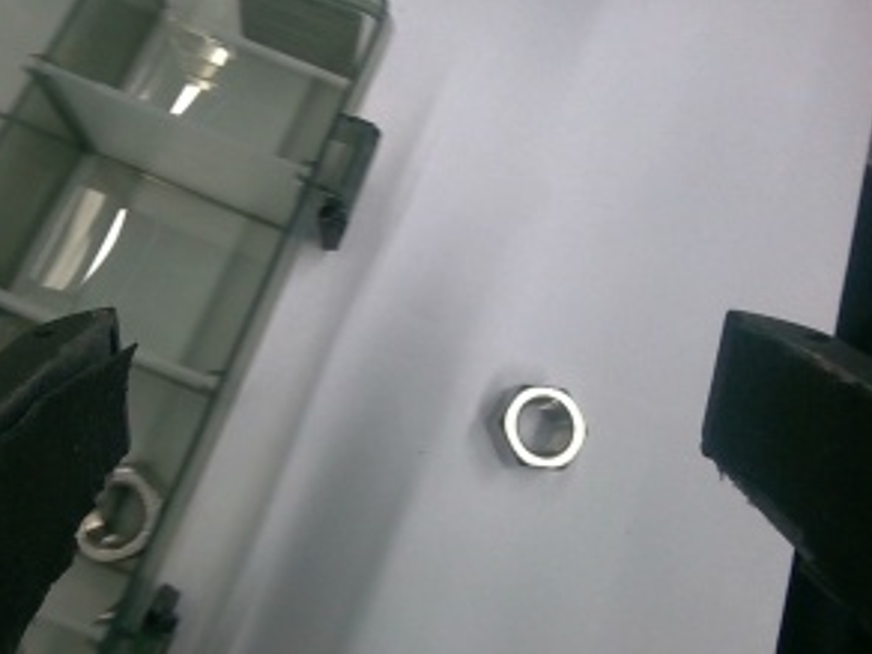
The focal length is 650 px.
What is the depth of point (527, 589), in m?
0.16
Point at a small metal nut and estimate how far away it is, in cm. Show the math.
Location: (545, 455)
Opposite edges: (503, 427), (583, 427)
Apparent size = 583 - 503 = 80 px
Real size: about 2.0 cm
Distance from the camera = focal length * real size / apparent size = 650 * 2.0 / 80 = 16.2 cm
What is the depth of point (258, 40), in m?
0.18
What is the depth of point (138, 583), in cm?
11.9
